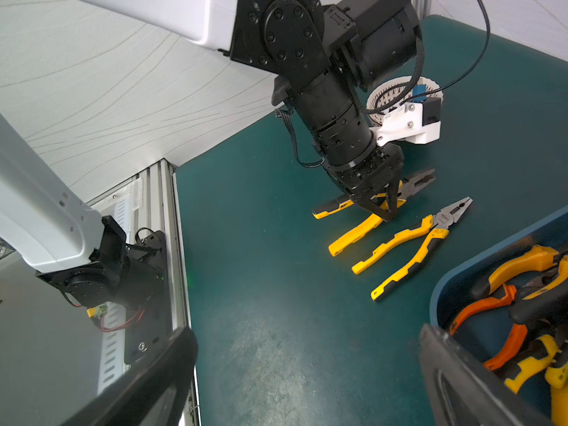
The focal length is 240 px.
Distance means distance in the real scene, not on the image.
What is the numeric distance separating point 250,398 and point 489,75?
63.0 centimetres

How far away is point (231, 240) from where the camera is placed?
1.386 feet

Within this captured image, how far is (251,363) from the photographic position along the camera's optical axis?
0.311m

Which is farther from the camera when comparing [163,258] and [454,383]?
[163,258]

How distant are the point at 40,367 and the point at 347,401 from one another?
19.38 inches

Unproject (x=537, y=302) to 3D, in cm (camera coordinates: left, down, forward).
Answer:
(-22.2, 7.4, 19.3)

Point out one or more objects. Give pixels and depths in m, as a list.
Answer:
- heaped pliers (558, 291): 0.193 m

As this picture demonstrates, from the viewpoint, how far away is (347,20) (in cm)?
18.4

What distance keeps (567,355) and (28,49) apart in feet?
2.535

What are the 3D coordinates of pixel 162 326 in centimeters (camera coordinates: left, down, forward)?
(17.6, 15.4, 36.8)

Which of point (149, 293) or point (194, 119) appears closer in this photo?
point (149, 293)

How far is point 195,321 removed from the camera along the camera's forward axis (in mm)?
368

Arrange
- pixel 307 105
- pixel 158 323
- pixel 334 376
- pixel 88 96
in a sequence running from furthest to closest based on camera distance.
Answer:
pixel 88 96
pixel 158 323
pixel 334 376
pixel 307 105

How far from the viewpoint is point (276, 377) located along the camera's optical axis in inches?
11.54

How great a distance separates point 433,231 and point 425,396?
6.73 inches

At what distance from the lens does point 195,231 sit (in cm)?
46.2

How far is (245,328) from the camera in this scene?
335mm

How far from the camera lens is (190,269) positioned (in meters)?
0.421
